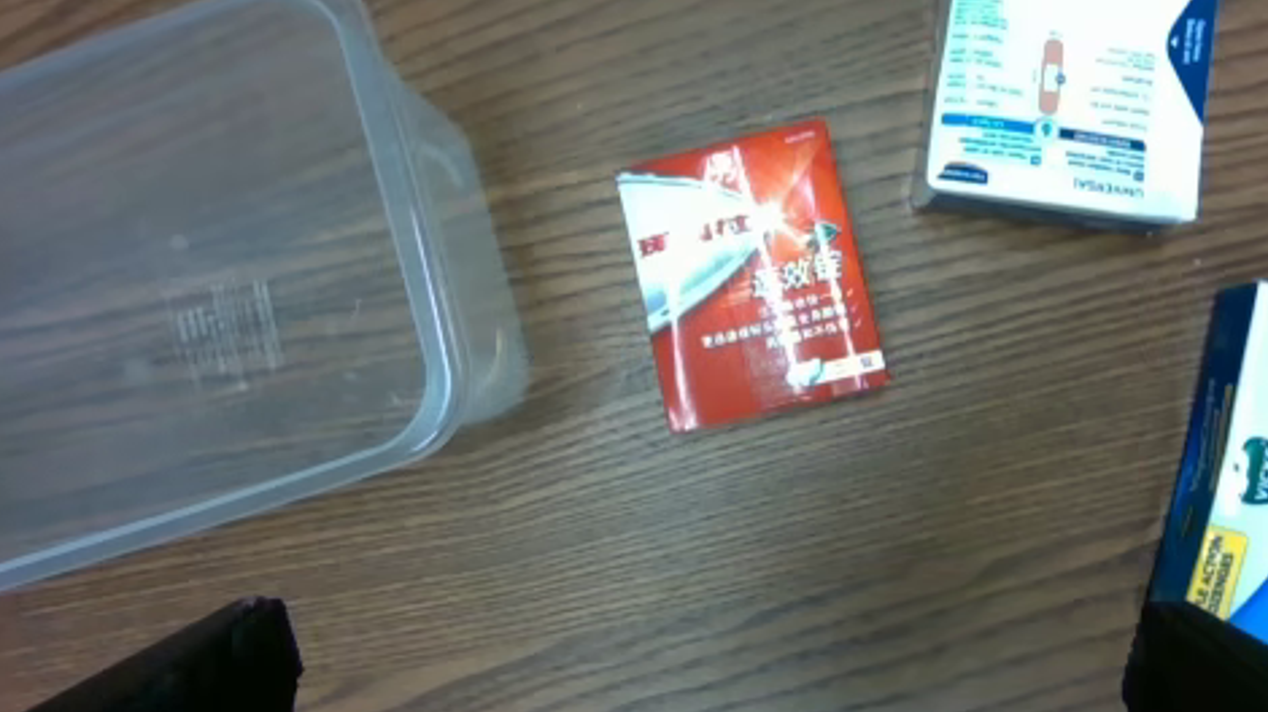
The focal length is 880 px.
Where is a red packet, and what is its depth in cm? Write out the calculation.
Location: (764, 333)
Endpoints: (718, 146), (780, 405)
Size in pixels = sqrt((780 - 718)**2 + (405 - 146)**2) = 266 px
Physical size ~ 8.4 cm
Distance = focal length * physical size / size in pixels = 880 * 8.4 / 266 = 27.8 cm
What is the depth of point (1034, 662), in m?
0.29
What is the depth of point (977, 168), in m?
0.26
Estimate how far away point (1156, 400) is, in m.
0.29
